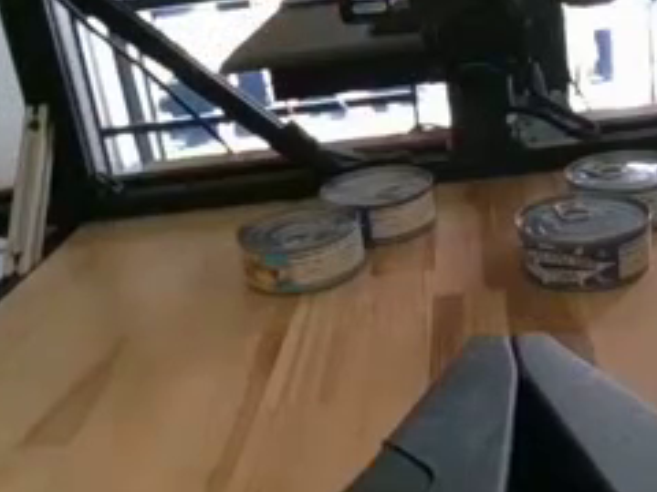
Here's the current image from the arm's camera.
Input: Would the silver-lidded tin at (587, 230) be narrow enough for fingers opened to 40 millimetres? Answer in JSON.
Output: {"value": false}
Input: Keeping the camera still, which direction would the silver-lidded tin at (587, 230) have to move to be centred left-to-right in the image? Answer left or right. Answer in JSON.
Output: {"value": "left"}
